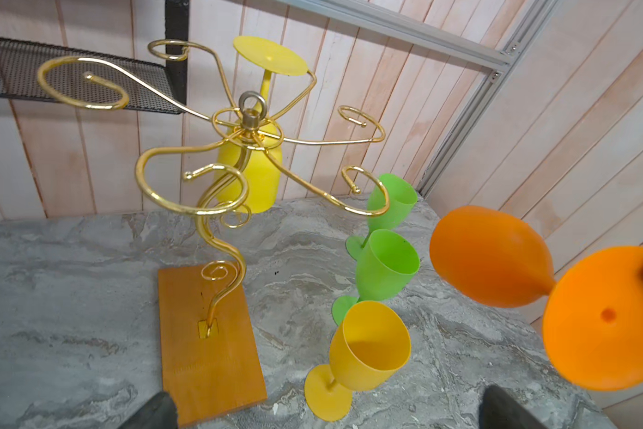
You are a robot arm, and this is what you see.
- Fingertips: closer than 70 centimetres to the yellow disc seen at (328, 401)? True or false?
- True.
